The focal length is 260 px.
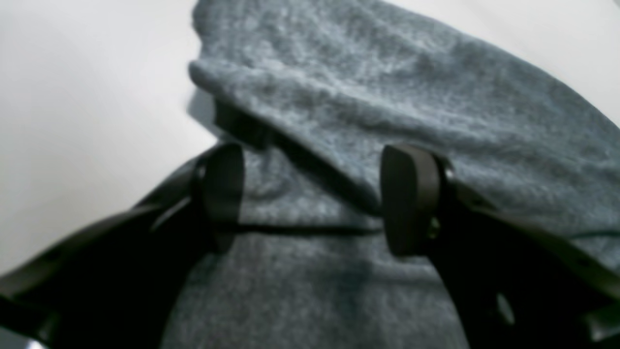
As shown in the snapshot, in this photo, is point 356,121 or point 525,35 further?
point 525,35

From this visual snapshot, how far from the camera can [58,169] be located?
0.118 metres

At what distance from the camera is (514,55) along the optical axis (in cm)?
22.0

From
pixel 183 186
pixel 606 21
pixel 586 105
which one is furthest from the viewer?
pixel 606 21

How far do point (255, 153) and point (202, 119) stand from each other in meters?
0.038

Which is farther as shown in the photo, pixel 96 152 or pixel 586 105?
pixel 586 105

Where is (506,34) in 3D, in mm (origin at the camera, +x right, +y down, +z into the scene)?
(164, -123, 224)

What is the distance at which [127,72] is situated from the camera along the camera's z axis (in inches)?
5.35

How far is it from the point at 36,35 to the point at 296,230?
0.535ft

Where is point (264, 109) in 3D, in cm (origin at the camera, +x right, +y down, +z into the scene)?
(-2.4, -3.2, 12.4)

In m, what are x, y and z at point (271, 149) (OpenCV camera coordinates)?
(-0.022, -0.014, 0.129)

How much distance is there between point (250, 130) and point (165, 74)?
5.8 cm

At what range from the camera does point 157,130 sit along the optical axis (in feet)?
0.437

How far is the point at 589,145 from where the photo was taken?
207mm

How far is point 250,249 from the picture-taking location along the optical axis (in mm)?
115

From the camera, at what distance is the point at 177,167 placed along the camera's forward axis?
13.1cm

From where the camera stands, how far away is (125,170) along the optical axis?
0.411 ft

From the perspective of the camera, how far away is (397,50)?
16.3 centimetres

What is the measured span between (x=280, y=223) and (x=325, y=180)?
3.0 centimetres

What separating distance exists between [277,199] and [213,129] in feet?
0.177

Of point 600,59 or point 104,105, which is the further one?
point 600,59

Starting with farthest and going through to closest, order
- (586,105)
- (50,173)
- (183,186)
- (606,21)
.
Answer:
(606,21), (586,105), (50,173), (183,186)

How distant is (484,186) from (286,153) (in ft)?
0.368
